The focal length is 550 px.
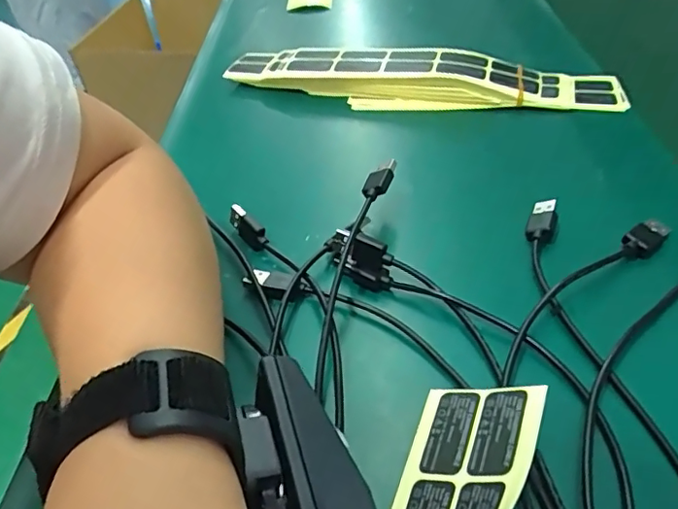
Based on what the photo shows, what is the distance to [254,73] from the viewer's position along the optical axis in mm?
452

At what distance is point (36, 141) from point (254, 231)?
126mm

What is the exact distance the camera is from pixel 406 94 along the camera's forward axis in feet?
1.37

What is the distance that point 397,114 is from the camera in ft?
1.37

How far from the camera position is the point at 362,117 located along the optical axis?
420 millimetres

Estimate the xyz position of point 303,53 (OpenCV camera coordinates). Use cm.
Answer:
(-2.9, -16.5, 45.4)

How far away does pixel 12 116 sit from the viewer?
19.8 cm

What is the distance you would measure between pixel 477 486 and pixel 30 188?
195 mm

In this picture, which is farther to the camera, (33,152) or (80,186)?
(80,186)

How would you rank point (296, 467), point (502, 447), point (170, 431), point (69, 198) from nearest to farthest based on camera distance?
point (170, 431) < point (296, 467) < point (502, 447) < point (69, 198)

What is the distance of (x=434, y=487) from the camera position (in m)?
0.20

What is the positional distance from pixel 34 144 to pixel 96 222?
3.8cm

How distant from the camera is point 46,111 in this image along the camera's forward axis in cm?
20.9

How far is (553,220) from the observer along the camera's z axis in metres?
0.30

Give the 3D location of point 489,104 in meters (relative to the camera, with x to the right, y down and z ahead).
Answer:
(0.110, -0.110, 0.405)

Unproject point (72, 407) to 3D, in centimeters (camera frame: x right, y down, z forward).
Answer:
(-7.6, 4.3, 15.7)

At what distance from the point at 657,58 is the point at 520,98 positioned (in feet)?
0.87

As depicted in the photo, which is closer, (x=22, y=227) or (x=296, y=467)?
(x=296, y=467)

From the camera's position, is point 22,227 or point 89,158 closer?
point 22,227

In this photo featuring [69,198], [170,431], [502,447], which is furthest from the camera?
[69,198]

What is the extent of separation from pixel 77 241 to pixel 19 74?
6.5cm

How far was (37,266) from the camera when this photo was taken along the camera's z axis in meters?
0.23

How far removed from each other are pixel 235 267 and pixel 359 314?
7.4 cm
